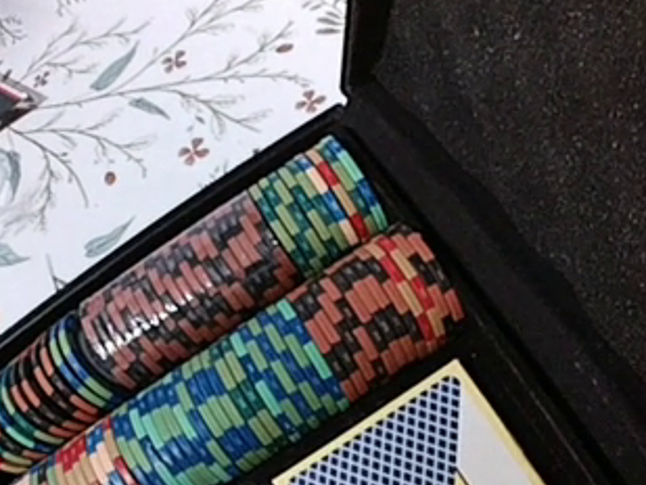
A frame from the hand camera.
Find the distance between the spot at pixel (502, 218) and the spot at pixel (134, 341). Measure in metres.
0.119 m
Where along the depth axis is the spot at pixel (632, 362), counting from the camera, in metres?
0.172 m
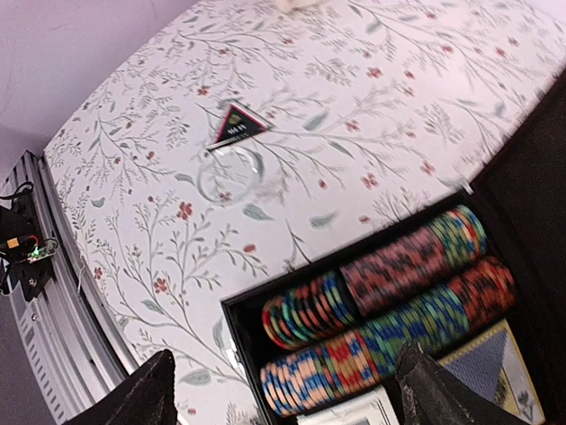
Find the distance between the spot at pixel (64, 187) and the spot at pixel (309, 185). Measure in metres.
0.353 m
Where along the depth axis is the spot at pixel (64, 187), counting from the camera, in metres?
0.366 m
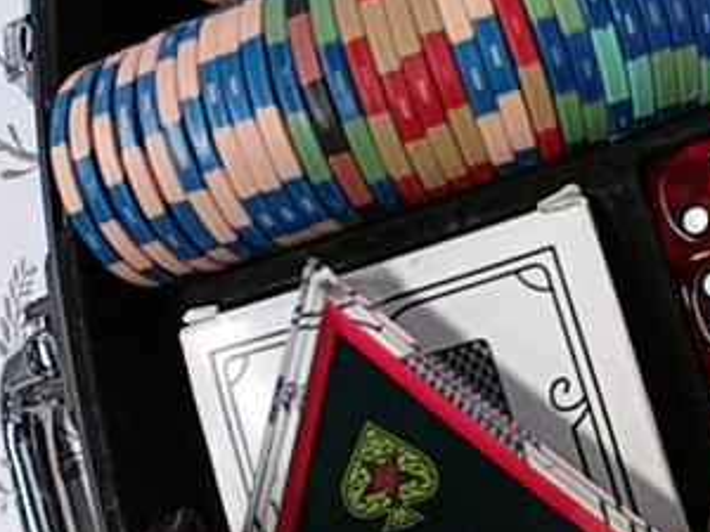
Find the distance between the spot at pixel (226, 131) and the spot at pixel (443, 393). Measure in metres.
0.046 m
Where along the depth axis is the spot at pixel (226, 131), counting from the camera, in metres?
0.110 m
